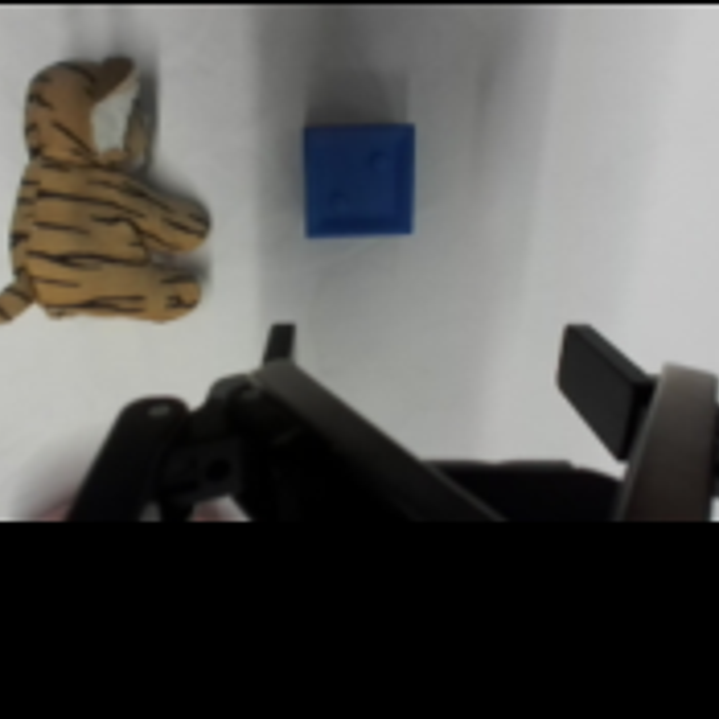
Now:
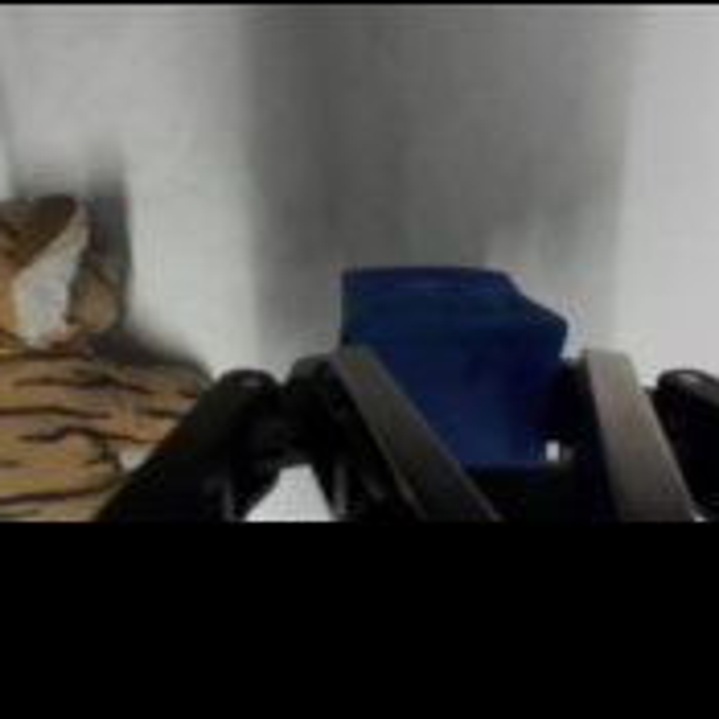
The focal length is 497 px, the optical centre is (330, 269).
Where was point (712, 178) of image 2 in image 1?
[566, 95]
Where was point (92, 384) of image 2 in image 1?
[134, 194]
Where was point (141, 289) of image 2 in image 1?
[164, 144]
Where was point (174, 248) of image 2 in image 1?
[190, 115]
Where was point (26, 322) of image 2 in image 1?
[99, 138]
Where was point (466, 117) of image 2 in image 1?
[403, 36]
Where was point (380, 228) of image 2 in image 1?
[338, 112]
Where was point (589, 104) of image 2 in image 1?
[486, 35]
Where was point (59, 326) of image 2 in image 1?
[118, 145]
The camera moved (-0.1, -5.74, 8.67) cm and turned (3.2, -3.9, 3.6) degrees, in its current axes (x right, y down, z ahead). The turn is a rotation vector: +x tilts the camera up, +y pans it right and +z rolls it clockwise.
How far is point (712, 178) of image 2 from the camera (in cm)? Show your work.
Match in image 1: (566, 95)
Lens distortion: small
With the camera's turn undone = (566, 95) rotated by (-3.2, 3.9, -3.6) degrees = (593, 105)
Disparity in x = 593 - 712 = -119 px
Pixels from centre = 593 - 330 = 263 px
Depth = (focal length × move right - pixels from centre × move ahead) / disparity = (497 × (-0.1) - 263 × 8.67) / (-119) = (-49.7 - 2280.21) / (-119) = -2329.91 / (-119) = 19.6 cm
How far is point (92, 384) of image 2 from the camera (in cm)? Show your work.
Match in image 1: (134, 194)
Lens distortion: small
With the camera's turn undone = (134, 194) rotated by (-3.2, 3.9, -3.6) degrees = (170, 235)
Disparity in y = 235 - 384 = -149 px
Pixels from centre = 235 - 269 = -34 px
Depth = (focal length × move down - pixels from centre × move ahead) / disparity = (497 × (-5.74) - (-34) × 8.67) / (-149) = (-2852.78 - (-294.78)) / (-149) = -2558 / (-149) = 17.2 cm
